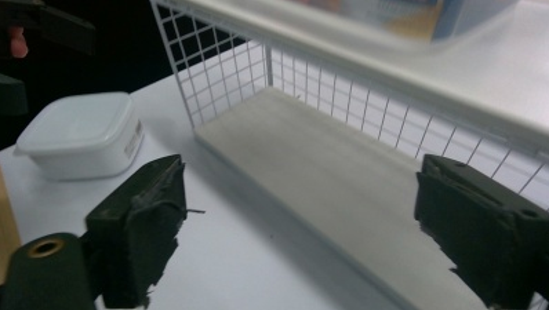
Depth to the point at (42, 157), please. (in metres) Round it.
0.36
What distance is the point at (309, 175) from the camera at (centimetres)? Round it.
35
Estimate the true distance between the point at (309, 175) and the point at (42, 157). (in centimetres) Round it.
32
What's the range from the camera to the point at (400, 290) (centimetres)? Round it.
25
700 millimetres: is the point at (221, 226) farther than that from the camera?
Nope
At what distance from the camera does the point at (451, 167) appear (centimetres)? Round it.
8
